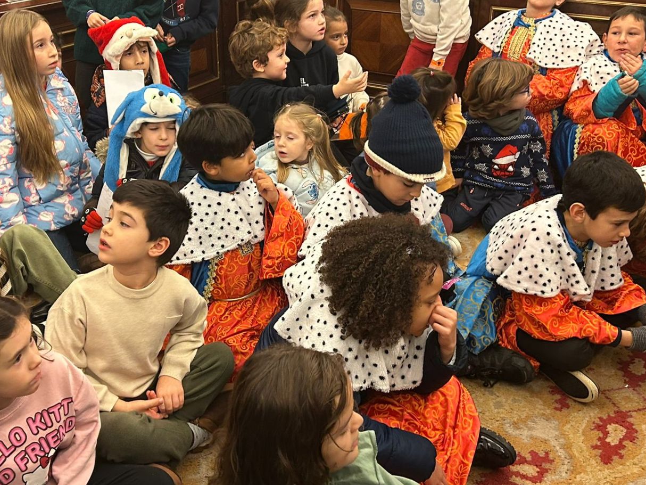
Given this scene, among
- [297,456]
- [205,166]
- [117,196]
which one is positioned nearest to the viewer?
[297,456]

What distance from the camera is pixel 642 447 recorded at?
2.16 m

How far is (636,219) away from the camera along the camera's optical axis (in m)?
2.46

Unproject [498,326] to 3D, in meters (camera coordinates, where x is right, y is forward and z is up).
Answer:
(0.52, 2.41, -0.25)

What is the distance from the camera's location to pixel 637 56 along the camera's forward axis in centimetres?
322

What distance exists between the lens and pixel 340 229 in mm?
1743

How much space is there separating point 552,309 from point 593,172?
400 millimetres

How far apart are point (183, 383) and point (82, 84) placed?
6.21 ft

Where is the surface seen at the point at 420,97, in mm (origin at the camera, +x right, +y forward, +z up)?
(308, 2480, 460)

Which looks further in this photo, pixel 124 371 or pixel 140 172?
pixel 140 172

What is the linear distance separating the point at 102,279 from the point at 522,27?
2366mm

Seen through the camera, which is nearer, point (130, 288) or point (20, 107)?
point (130, 288)

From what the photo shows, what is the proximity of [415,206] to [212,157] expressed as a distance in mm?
608

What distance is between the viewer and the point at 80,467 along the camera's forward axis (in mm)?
1599

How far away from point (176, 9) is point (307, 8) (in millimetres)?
770

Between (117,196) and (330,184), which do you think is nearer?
(117,196)

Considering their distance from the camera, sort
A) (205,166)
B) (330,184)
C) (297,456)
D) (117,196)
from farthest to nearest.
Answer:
(330,184) > (205,166) > (117,196) > (297,456)

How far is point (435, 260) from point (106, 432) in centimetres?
82

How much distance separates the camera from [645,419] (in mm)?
2265

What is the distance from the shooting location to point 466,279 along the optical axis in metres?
2.37

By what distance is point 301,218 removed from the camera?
233 centimetres

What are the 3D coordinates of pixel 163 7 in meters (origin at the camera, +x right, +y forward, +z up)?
(-0.71, 3.40, 1.05)

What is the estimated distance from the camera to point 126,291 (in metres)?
1.81
